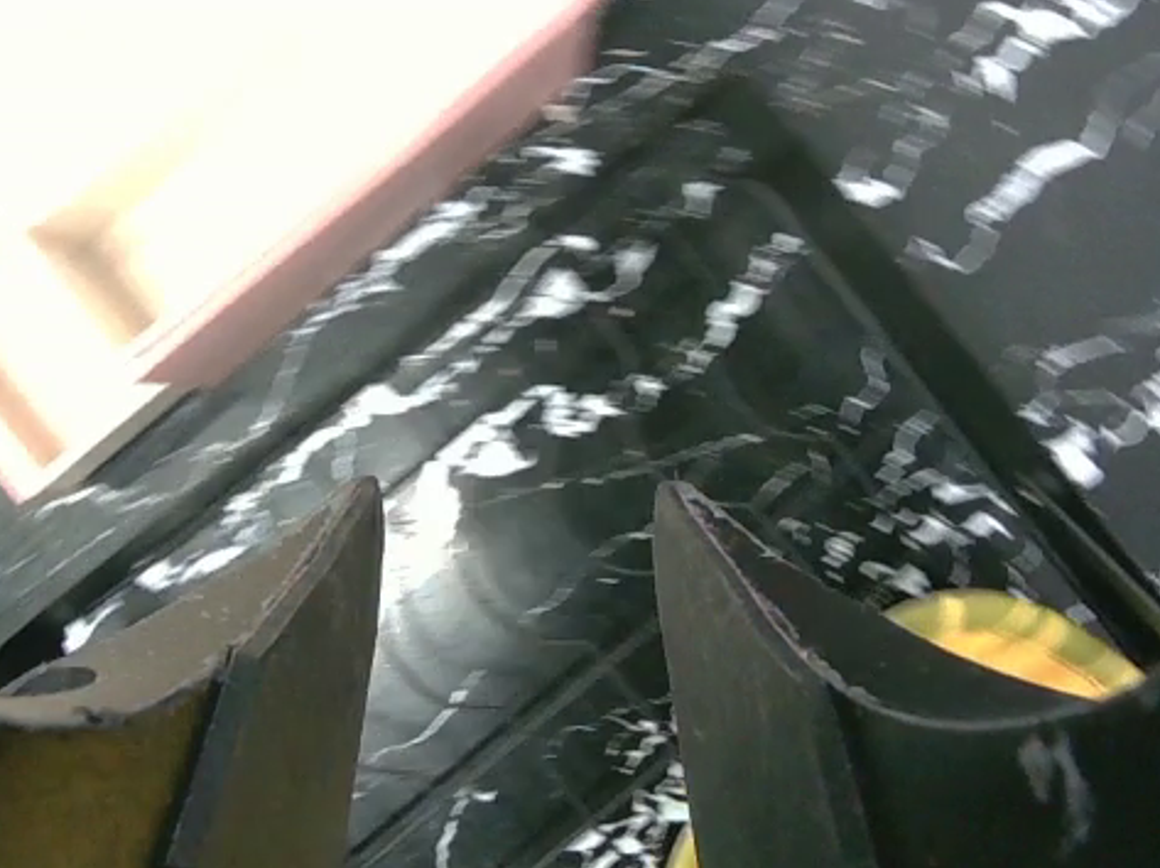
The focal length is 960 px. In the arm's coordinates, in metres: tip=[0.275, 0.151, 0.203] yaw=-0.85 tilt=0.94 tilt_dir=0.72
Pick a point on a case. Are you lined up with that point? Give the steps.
Case: pixel (224, 69)
Going straight down, the gripper lands at: (522, 464)
Offset right in the picture ≈ -0.085 m
Offset up in the picture ≈ 0.114 m
Picture right, in the arm's axes = (cos(yaw), sin(yaw)) = (cos(-0.85), sin(-0.85)) = (0.660, -0.751)
Picture up, in the arm's axes = (-sin(yaw), cos(yaw)) = (0.751, 0.660)
Move = offset right × picture right + offset up × picture up = -0.085 × (0.660, -0.751) + 0.114 × (0.751, 0.660) = (0.030, 0.139) m
New position = tip + move = (0.275, 0.151) + (0.030, 0.139) = (0.305, 0.290) m
Distance to move = √(0.030² + 0.139²) = 0.142 m
Lined up (within 0.02 m)? 0.142 ≥ 0.02, so no
